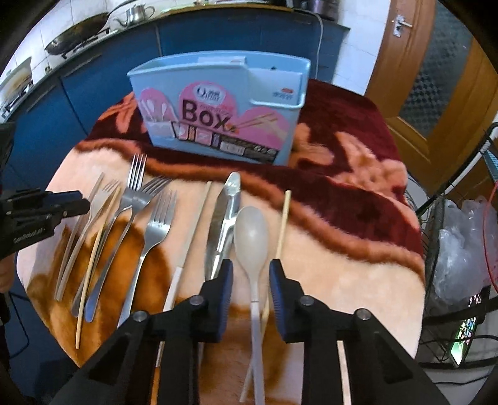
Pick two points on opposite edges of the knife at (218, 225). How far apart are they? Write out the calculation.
Real size ≈ 2.1 cm
Opposite edges: (210, 224), (233, 228)
Size in pixels = √((233 − 210)² + (228 − 224)²) = 23 px
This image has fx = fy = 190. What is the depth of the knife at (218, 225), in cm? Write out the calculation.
Depth = focal length × real size / size in pixels = 190 × 2.1 / 23 = 17.3 cm
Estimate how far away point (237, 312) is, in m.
0.13
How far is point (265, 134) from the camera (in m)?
0.17
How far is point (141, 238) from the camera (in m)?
0.16
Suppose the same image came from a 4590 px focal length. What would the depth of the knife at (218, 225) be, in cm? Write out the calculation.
Depth = focal length × real size / size in pixels = 4590 × 2.1 / 23 = 419.1 cm
